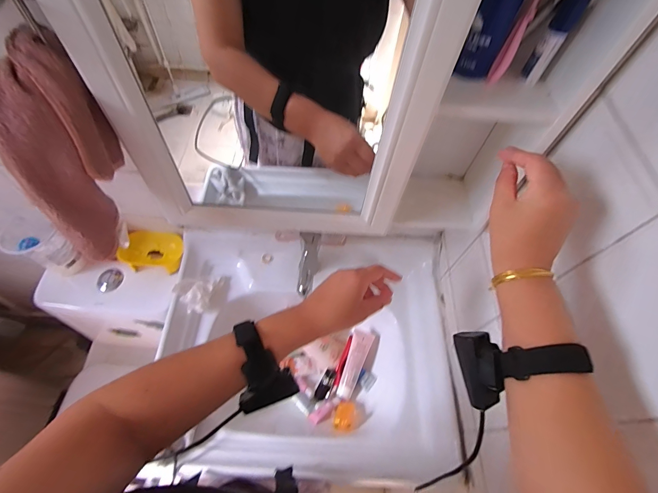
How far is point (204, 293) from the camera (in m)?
0.761
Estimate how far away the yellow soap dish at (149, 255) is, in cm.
82.8
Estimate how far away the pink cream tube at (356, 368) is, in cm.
79.6
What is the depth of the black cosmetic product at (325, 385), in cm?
78.6
